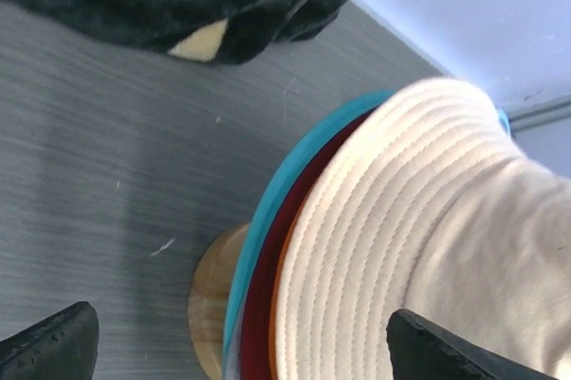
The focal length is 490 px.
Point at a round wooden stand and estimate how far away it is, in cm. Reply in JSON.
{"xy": [208, 313], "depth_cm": 35.8}
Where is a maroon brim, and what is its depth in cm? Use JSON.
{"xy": [263, 369], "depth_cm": 25.3}
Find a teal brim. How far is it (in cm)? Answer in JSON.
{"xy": [301, 155], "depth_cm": 24.6}
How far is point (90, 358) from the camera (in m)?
0.143
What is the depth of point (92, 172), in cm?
33.0
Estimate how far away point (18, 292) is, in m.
0.292
